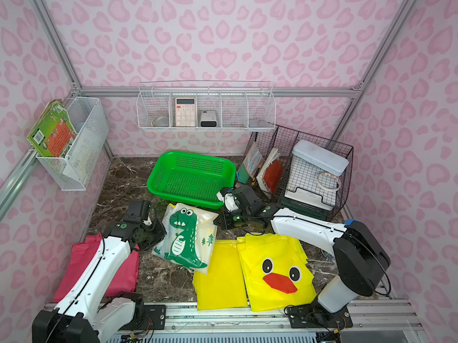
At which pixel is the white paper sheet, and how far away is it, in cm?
(81, 162), 83.7 cm
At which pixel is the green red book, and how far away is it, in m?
(54, 133), 0.739 m
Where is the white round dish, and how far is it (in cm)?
(162, 121), 94.5 cm
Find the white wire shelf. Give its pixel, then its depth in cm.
(174, 105), 95.0 cm
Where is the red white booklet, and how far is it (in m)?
(269, 178), 1.033 m
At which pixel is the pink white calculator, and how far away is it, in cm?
(186, 108), 95.4 cm
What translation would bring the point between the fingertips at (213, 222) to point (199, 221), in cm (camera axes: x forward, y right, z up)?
-1.3, -5.1, 0.8
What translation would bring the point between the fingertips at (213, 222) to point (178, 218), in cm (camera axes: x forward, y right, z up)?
0.5, -13.0, 1.6
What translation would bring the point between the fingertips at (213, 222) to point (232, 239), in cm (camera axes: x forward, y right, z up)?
6.7, 8.1, -8.5
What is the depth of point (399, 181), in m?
0.813
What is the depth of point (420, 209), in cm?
74.1
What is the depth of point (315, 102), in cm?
103.4
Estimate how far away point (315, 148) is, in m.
0.934
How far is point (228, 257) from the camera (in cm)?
86.4
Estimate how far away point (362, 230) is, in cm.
47.6
